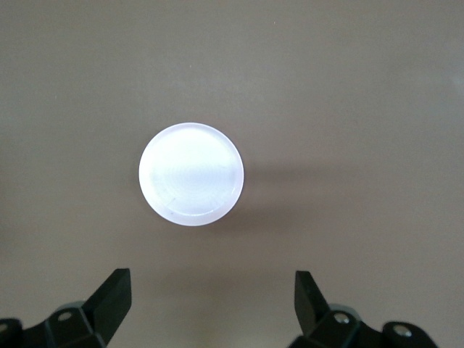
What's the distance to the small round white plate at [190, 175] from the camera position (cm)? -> approx. 51.5 centimeters
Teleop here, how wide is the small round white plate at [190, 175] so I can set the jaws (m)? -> approx. 0.186 meters
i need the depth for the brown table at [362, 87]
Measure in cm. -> approx. 49.6 centimeters
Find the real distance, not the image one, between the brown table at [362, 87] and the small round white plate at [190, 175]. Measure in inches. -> approx. 13.7 inches
